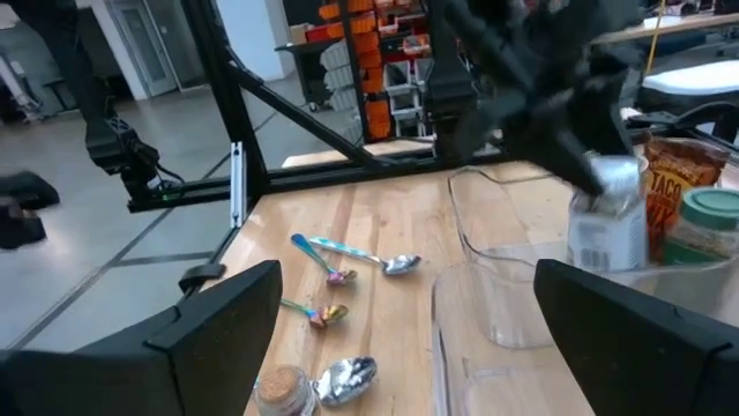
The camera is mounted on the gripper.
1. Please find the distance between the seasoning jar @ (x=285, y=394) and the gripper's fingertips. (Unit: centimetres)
20.5
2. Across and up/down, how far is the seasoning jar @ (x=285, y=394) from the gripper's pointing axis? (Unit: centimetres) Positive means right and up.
[-7.2, -16.0]
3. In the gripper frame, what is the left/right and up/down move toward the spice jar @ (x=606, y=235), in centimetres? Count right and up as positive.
[16.9, -6.2]
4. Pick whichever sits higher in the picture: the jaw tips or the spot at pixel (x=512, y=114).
the spot at pixel (x=512, y=114)
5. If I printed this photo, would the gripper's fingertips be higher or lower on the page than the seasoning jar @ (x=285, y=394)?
higher
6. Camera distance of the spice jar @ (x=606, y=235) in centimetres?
28.4
